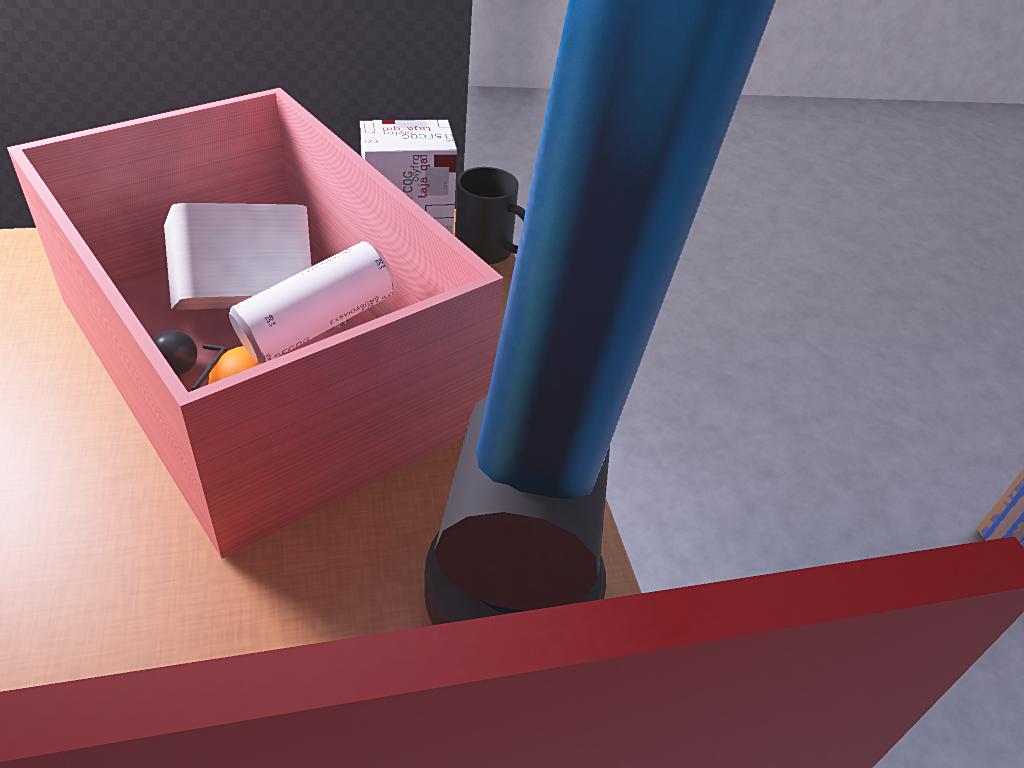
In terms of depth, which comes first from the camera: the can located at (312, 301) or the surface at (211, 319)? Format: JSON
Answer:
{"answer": "can located at (312, 301)"}
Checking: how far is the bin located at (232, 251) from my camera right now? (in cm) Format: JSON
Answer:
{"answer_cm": 72.4}
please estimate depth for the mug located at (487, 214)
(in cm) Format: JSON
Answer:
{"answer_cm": 90.7}
